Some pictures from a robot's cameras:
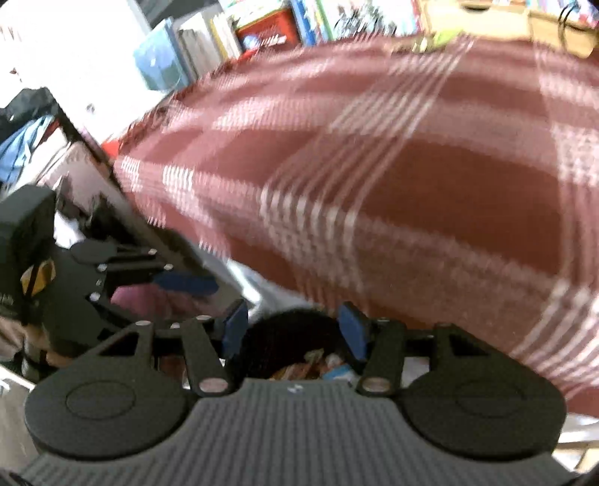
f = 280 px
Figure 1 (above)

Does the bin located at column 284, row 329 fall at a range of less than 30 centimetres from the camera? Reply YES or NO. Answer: NO
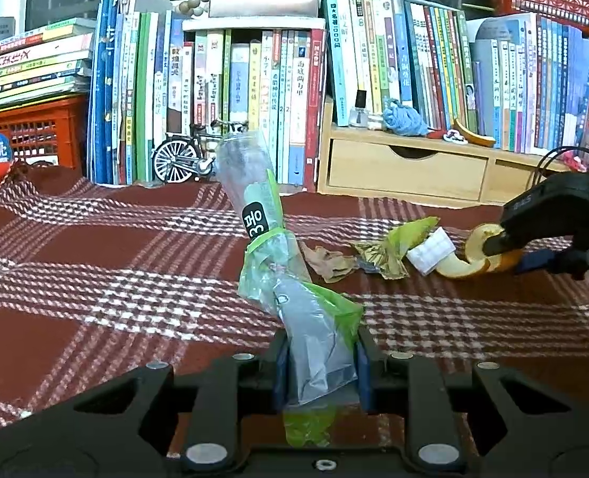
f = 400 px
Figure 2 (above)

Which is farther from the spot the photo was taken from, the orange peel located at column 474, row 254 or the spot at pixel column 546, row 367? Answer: the orange peel located at column 474, row 254
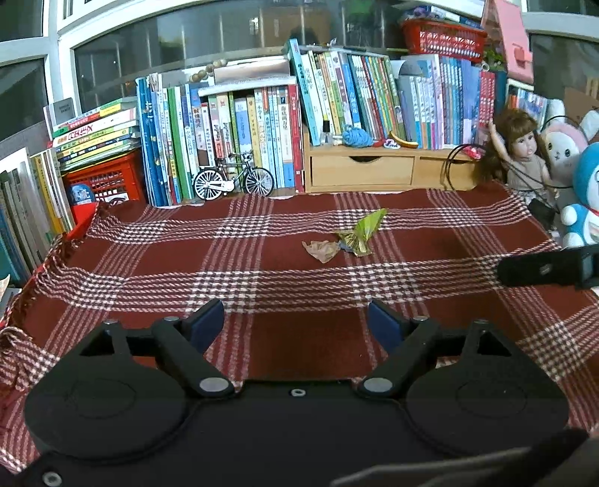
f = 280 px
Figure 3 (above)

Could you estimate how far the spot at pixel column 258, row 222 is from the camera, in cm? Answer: about 46.4 centimetres
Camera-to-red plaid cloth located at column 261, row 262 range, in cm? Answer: about 37.1 centimetres
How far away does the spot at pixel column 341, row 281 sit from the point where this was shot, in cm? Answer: about 33.8 centimetres
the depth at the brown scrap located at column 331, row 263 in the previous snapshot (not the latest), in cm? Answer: about 32.4 centimetres
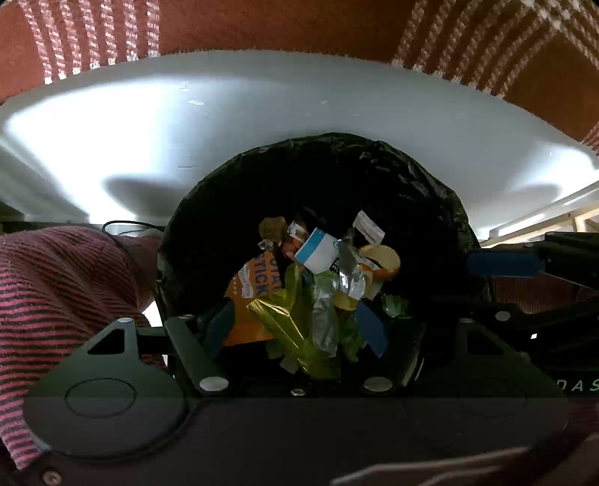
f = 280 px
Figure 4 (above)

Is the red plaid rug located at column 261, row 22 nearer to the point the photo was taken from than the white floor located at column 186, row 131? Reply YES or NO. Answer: YES
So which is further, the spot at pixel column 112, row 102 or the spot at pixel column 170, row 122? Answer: the spot at pixel column 170, row 122
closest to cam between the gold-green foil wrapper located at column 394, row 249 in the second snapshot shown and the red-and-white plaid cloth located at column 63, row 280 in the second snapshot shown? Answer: the red-and-white plaid cloth
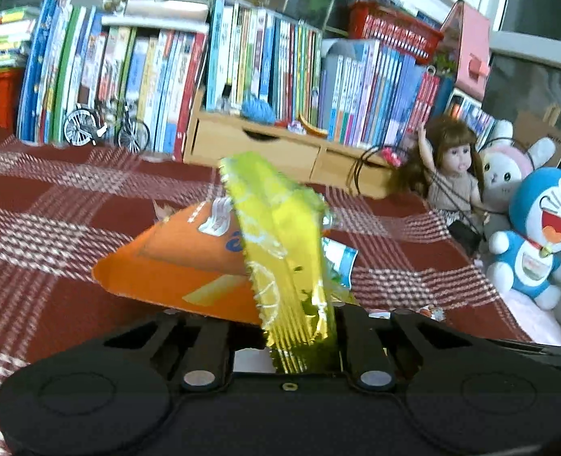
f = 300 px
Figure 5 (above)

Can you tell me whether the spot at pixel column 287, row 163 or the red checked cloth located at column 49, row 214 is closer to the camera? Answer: the red checked cloth located at column 49, row 214
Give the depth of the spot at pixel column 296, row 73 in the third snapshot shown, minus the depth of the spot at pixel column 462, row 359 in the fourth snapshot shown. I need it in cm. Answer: 43.1 centimetres
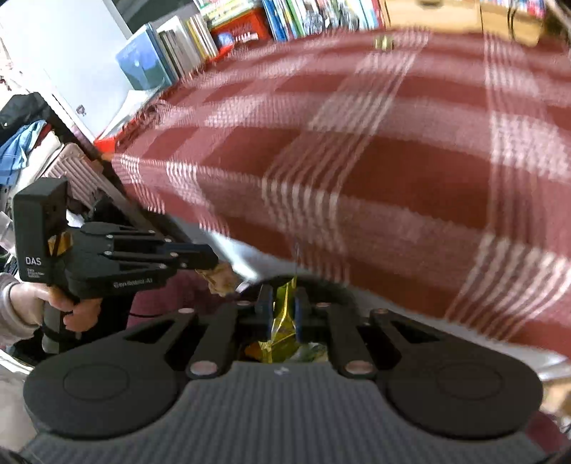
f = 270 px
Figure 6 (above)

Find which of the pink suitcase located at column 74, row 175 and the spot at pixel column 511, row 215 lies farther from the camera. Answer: the pink suitcase located at column 74, row 175
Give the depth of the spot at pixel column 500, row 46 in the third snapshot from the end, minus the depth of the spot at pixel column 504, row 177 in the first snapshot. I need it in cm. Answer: -3.4 centimetres
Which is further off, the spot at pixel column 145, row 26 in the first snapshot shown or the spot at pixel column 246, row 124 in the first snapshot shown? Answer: the spot at pixel column 145, row 26 in the first snapshot shown
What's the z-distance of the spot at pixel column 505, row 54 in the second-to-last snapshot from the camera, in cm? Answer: about 54.2 centimetres
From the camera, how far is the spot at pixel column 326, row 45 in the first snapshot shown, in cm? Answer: about 52.5 centimetres
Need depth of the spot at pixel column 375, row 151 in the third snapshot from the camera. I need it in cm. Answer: about 54.6 centimetres
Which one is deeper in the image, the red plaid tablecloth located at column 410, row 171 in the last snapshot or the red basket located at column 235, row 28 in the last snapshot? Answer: the red basket
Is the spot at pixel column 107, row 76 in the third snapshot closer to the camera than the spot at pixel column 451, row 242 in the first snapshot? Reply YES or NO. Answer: NO
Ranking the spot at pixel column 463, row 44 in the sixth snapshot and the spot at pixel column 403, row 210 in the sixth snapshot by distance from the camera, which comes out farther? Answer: the spot at pixel column 463, row 44 in the sixth snapshot
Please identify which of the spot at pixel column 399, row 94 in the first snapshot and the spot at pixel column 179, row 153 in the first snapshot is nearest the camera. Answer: the spot at pixel column 399, row 94 in the first snapshot
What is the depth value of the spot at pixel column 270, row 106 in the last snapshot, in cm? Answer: about 34.8 centimetres
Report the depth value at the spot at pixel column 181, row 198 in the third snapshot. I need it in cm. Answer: about 58.2 centimetres
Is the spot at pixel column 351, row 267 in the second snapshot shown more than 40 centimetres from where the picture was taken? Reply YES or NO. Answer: NO
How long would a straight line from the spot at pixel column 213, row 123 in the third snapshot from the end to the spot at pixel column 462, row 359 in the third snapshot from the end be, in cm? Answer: about 27.8 centimetres
